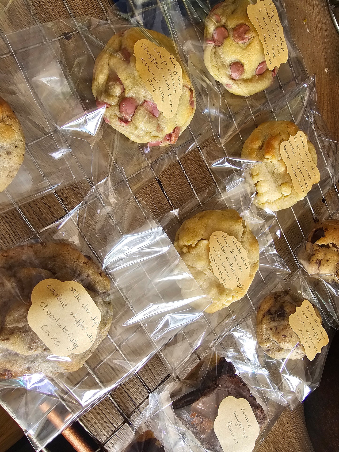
If you measured straight from the golden baked cookie at (136, 93) to the white chocolate chip cookie at (200, 252) with a ruler, what would you get (mm)? -> 143
Looking at the picture, what's the actual width of the white chocolate chip cookie at (200, 252) (mm)? -> 87
What's the grasp width for the golden baked cookie at (136, 93) (mm)? -> 93
Tell me the distance between the camera and the white chocolate chip cookie at (200, 252). [mm] -> 395
